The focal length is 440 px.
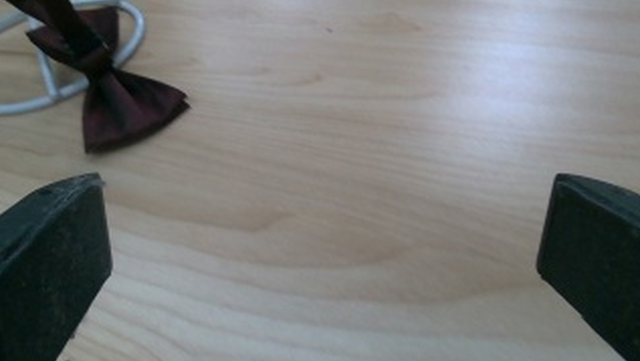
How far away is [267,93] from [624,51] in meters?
0.194

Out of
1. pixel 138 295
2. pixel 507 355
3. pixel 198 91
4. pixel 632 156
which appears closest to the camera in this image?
pixel 507 355

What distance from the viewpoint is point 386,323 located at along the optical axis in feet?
0.522

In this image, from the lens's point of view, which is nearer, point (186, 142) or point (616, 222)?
point (616, 222)

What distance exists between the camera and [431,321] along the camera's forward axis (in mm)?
159

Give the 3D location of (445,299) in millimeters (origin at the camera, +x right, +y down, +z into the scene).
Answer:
(45, 43, 163)

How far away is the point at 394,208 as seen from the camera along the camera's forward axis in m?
0.189

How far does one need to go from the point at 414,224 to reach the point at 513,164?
56mm

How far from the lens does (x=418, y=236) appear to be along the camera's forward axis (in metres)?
0.180

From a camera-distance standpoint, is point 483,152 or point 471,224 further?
point 483,152

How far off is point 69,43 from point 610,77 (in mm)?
282

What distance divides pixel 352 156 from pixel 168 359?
0.116m

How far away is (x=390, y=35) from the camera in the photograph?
0.891 feet

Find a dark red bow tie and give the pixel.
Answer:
(118, 105)

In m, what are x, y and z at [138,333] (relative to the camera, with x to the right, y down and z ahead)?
(-0.068, 0.057, 0.161)

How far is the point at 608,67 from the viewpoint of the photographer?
9.28 inches

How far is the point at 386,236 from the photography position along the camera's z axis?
0.592ft

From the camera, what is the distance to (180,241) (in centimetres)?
18.5
